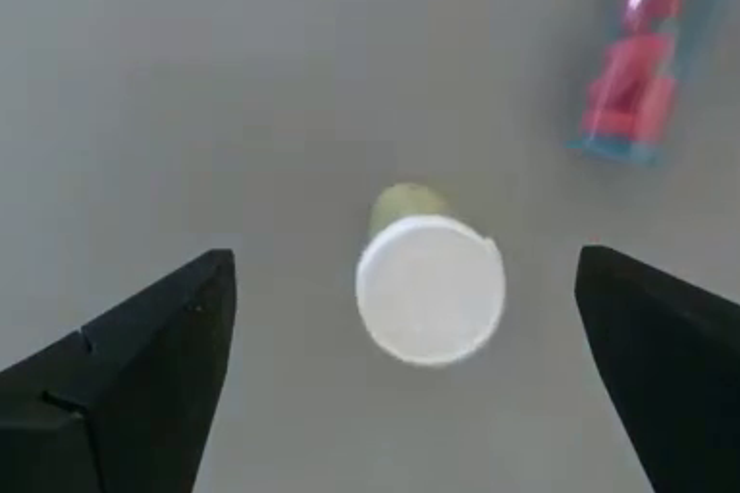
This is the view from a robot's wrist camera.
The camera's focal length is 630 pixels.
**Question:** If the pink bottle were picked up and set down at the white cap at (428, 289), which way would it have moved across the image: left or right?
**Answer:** left

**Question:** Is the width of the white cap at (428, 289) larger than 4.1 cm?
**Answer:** no

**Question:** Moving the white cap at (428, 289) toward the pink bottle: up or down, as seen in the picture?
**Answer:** up

